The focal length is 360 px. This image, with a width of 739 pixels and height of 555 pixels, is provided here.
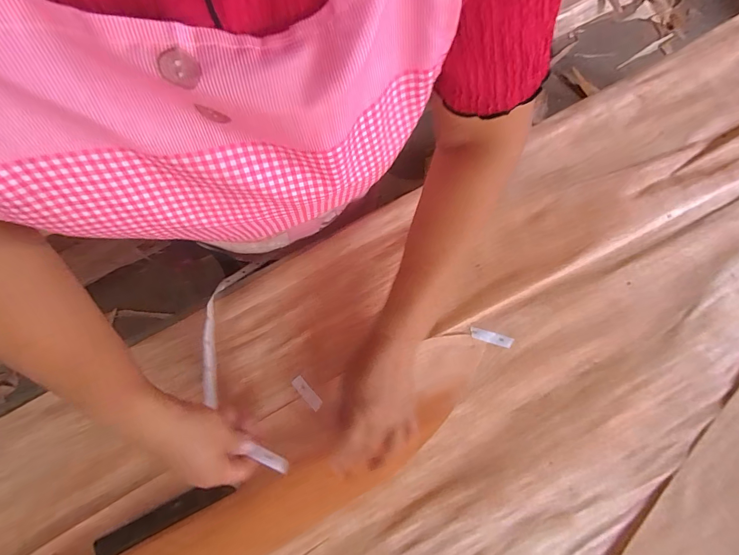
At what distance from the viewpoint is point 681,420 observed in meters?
0.422

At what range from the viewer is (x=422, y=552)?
0.384 metres

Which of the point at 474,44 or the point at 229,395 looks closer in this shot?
the point at 474,44

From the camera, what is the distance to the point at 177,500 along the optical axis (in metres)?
0.394

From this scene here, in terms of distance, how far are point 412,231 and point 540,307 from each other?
0.204 meters

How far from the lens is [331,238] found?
0.489 meters

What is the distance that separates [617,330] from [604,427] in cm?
11.5

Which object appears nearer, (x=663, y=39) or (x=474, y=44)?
(x=474, y=44)

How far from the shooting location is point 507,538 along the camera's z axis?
1.276 ft

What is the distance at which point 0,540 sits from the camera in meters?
0.392

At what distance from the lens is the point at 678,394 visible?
1.394ft

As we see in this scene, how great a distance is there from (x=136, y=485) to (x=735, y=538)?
2.140 feet

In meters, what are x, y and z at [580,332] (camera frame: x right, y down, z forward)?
(0.255, 0.067, 0.441)

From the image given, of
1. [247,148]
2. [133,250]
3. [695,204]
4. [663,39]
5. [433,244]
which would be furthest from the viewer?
[663,39]

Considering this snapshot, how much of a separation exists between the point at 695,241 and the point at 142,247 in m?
1.387

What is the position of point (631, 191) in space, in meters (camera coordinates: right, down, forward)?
(0.342, -0.112, 0.475)

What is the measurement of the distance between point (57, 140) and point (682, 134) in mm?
691

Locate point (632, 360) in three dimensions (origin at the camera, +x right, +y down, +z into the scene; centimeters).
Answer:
(30.6, 9.7, 42.5)

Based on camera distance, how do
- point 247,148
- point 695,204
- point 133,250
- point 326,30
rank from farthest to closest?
1. point 133,250
2. point 695,204
3. point 247,148
4. point 326,30

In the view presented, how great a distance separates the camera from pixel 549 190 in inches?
19.66

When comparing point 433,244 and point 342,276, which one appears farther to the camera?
point 342,276

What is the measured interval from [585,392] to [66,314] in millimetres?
511

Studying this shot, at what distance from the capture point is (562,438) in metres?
0.406
